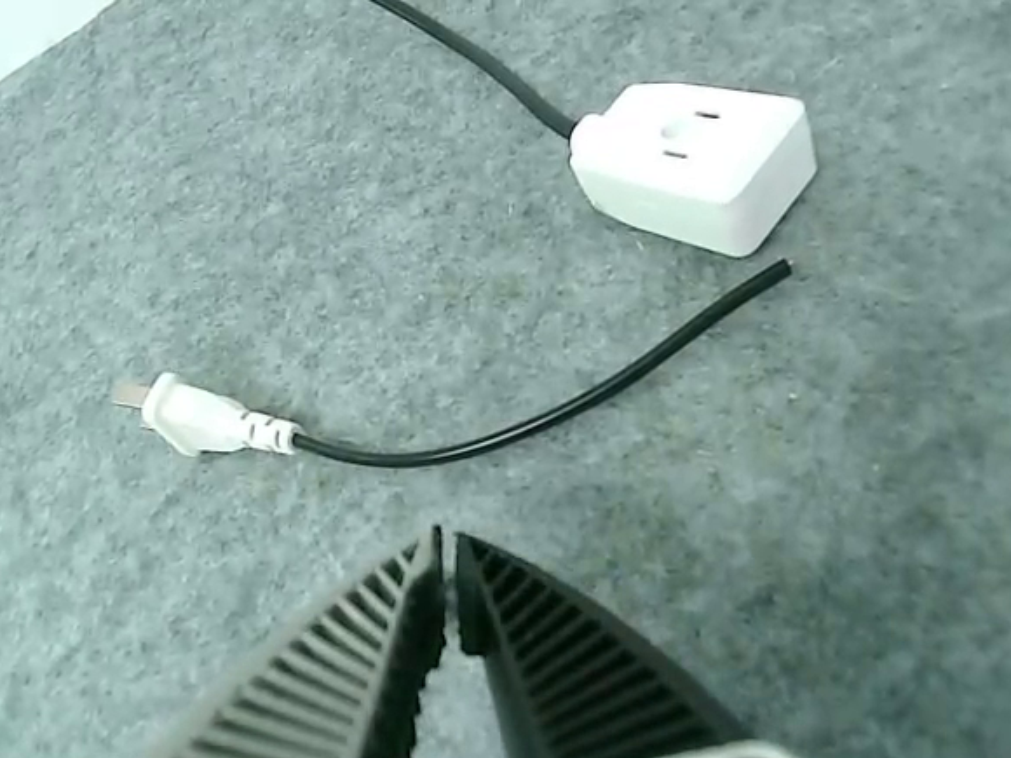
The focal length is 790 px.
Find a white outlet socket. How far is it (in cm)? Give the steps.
Position in the image: (694, 157)
Endpoints: (571, 151), (807, 183)
Size in pixels = √((807 − 571)² + (183 − 151)²) = 238 px
Real size ≈ 5.2 cm
Distance = focal length × real size ÷ size in pixels = 790 × 5.2 ÷ 238 = 17.3 cm
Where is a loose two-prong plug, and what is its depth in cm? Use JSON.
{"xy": [189, 417], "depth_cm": 20.6}
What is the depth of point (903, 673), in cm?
13.7
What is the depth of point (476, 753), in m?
0.15
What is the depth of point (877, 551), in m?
0.14
